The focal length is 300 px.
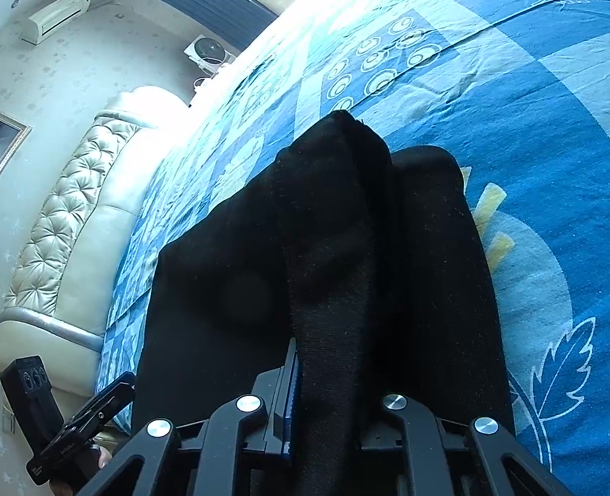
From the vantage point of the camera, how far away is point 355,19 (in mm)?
354

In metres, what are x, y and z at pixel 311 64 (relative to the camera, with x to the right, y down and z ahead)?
(0.005, -0.274, 0.384)

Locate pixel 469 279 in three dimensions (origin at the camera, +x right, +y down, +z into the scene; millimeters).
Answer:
(63, 11, 101)

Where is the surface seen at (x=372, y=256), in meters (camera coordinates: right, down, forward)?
(0.024, 0.003, 0.105)

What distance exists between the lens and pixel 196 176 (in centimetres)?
60.3

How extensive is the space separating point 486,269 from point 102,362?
1212 mm

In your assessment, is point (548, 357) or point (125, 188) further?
point (125, 188)

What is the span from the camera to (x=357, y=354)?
9.1 centimetres

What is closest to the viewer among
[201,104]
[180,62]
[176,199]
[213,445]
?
[213,445]

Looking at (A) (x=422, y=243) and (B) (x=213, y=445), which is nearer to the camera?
(B) (x=213, y=445)

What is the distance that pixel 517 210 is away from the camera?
103mm

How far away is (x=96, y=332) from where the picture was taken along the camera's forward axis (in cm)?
98.7

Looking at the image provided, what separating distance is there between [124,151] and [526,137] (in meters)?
1.782

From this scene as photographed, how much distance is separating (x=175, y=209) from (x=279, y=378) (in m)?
0.652

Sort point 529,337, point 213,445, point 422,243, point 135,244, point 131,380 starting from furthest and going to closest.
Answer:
1. point 135,244
2. point 131,380
3. point 422,243
4. point 529,337
5. point 213,445

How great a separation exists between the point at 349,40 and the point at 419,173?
313mm

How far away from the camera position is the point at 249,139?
0.421 meters

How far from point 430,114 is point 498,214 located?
0.088 metres

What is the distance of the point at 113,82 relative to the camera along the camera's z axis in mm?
1736

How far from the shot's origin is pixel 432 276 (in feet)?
0.359

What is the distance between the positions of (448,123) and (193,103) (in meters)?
2.142

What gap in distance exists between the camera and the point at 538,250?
9.0cm

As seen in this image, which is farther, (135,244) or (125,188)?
(125,188)
